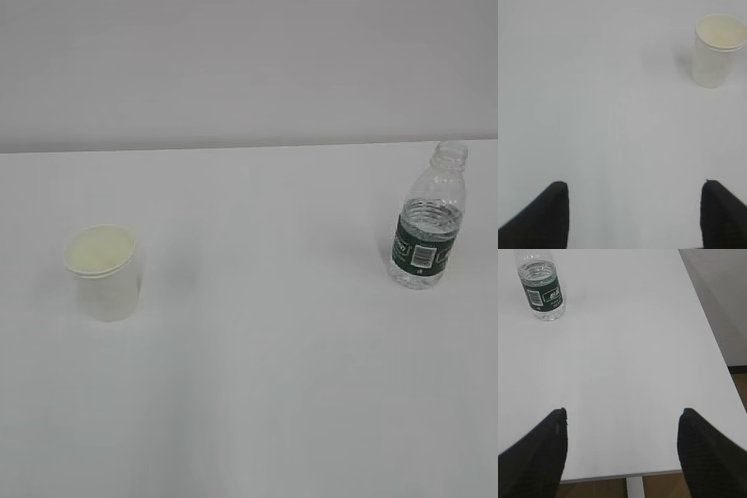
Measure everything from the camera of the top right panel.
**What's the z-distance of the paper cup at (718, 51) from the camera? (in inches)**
Approx. 16.1 inches

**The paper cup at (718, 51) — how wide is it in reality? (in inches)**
Approx. 2.4 inches

